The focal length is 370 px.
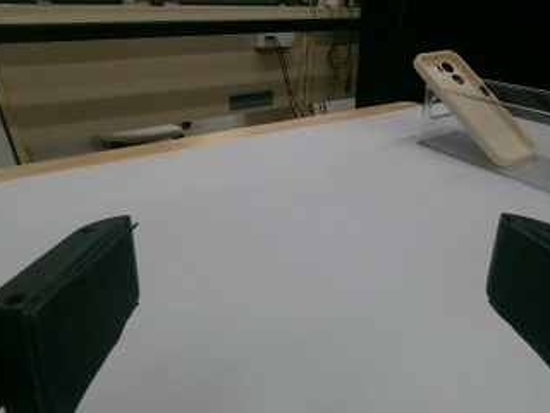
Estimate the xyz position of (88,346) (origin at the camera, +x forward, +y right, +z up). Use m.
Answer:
(0.069, -0.035, -0.026)

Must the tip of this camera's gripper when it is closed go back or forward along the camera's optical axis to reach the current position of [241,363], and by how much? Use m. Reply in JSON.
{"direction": "forward", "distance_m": 0.075}

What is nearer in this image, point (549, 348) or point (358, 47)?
point (549, 348)

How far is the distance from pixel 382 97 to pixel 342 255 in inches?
55.63

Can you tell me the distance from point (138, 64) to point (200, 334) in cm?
134.5

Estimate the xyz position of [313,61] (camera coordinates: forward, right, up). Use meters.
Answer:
(1.680, 0.174, 0.654)

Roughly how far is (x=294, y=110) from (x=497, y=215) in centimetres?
151.4

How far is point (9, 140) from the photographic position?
1217 millimetres

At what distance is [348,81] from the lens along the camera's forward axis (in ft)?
5.97

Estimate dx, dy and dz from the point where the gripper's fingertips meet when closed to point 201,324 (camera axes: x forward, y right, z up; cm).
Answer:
(9.8, -5.0, -5.9)

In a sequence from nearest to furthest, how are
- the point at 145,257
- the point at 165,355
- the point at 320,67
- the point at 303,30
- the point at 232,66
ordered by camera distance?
the point at 165,355 → the point at 145,257 → the point at 303,30 → the point at 232,66 → the point at 320,67

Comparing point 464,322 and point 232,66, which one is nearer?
point 464,322

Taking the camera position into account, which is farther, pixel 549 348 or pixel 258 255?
pixel 258 255

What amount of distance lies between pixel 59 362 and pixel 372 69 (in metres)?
1.67

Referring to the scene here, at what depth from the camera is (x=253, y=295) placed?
233mm

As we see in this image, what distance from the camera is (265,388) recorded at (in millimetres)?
177

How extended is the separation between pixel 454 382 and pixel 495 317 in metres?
0.06

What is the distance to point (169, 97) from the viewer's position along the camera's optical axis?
1.45 meters

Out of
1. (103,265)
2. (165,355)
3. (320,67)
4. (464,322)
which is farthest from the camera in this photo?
(320,67)

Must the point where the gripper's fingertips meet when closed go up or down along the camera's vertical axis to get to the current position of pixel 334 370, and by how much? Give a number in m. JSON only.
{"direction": "down", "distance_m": 0.075}

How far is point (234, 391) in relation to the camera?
0.17 metres

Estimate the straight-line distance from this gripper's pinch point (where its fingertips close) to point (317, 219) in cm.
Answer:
20.2

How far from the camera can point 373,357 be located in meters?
0.19

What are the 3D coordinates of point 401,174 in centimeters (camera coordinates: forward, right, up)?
(39.5, 13.3, 3.4)

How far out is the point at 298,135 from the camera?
50.1 centimetres

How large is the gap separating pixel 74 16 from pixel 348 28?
0.98 metres

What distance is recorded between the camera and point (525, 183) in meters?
0.38
